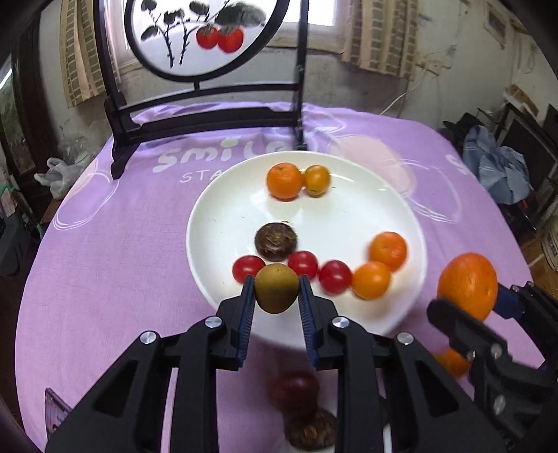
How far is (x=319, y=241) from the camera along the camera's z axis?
23.4 centimetres

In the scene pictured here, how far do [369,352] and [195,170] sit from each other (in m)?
0.317

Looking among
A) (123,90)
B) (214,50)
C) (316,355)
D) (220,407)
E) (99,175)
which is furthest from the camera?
(123,90)

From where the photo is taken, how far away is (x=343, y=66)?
722 millimetres

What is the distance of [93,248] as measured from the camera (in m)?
0.212

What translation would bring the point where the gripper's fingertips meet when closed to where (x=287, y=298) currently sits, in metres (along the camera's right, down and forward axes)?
(0.006, 0.002, -0.020)

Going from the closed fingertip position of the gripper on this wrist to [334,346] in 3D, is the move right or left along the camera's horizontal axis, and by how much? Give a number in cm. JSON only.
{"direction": "right", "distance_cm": 2.2}

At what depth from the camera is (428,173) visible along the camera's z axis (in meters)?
0.317

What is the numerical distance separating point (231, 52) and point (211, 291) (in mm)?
311

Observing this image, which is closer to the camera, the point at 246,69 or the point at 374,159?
the point at 374,159

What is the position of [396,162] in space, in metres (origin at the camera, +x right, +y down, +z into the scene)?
(0.213, -0.119, 0.322)

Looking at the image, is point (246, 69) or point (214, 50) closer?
point (214, 50)

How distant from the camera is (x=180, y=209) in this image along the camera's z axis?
257 mm

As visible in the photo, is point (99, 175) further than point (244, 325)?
Yes

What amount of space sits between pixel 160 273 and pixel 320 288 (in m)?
0.167

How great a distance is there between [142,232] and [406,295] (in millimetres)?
305

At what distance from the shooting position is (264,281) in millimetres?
110

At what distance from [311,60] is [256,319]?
99.2 cm

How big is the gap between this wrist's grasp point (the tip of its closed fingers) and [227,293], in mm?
71

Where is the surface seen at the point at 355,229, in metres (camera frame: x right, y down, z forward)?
(0.096, 0.000, 0.245)

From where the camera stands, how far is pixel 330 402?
0.135 meters

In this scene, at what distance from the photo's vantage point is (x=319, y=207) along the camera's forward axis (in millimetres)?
265

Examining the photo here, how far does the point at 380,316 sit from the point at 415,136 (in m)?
0.451

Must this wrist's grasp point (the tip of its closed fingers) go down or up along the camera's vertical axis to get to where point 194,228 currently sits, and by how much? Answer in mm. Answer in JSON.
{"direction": "up", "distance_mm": 35}

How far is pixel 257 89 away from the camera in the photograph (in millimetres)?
297

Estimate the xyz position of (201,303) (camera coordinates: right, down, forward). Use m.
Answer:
(-0.072, 0.071, 0.190)

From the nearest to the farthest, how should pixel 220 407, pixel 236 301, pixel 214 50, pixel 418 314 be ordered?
pixel 236 301
pixel 220 407
pixel 418 314
pixel 214 50
